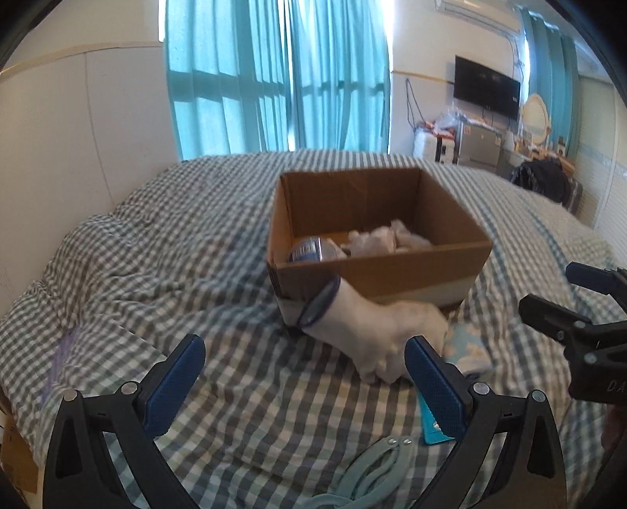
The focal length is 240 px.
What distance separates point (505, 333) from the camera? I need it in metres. about 0.217 metres
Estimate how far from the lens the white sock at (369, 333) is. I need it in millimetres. about 170 millimetres
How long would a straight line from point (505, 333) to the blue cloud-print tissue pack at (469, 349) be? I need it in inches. about 3.6 inches
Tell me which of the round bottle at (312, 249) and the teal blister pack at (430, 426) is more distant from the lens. the round bottle
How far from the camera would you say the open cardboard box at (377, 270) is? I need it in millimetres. about 192 millimetres
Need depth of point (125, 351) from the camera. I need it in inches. about 7.1 inches
